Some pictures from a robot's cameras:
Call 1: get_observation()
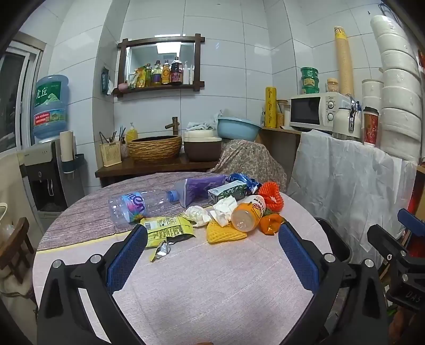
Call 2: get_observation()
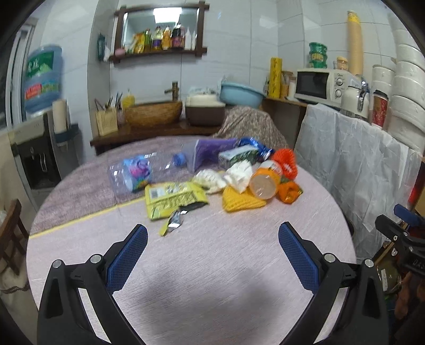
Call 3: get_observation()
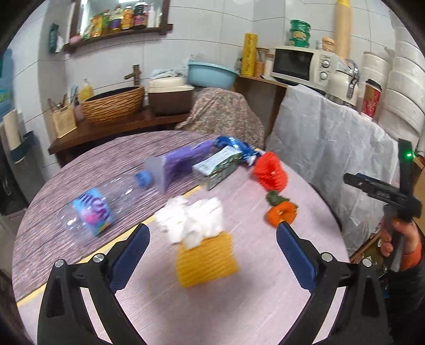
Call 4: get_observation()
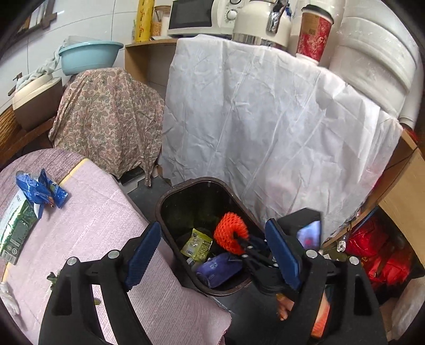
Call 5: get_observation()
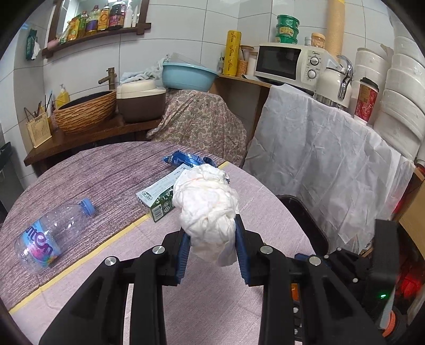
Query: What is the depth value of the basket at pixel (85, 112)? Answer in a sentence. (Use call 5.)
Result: It's about 0.511 m away.
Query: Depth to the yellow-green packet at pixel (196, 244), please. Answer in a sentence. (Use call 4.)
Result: It's 0.611 m away.
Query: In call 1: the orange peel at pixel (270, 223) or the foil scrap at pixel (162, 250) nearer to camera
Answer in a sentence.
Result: It's the foil scrap.
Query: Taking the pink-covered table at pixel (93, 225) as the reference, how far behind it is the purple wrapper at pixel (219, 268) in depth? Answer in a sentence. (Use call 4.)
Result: I'd say 0.310 m.
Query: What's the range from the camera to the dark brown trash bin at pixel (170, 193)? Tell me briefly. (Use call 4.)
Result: Roughly 0.421 m.
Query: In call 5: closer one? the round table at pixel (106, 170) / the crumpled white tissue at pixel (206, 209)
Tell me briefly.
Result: The crumpled white tissue, it seems.
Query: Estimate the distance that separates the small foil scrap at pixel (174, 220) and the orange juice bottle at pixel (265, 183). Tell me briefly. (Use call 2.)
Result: Roughly 0.178 m.
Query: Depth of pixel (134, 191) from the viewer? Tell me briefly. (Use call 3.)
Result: Looks like 0.289 m.
